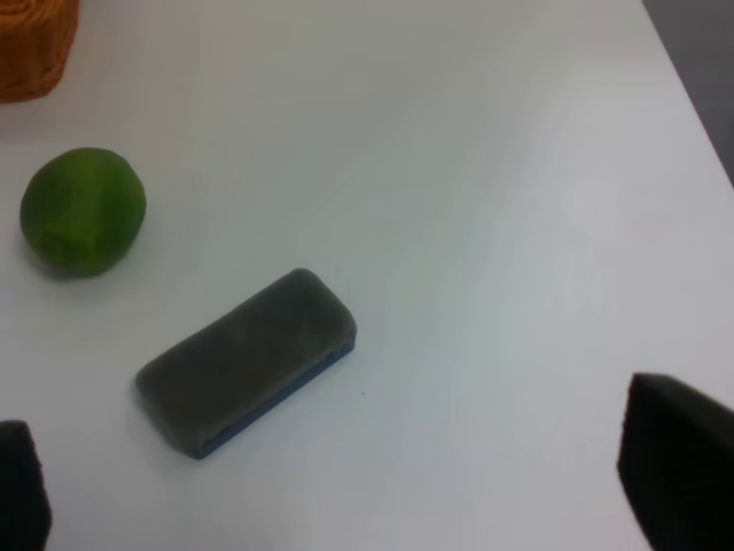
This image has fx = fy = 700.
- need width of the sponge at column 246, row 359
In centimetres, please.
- 5.2cm
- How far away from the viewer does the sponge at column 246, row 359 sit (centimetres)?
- 33.2cm
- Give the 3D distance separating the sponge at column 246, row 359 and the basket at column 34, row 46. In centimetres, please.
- 23.9cm
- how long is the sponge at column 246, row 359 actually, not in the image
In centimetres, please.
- 10.4cm
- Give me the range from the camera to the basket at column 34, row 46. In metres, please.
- 0.418m
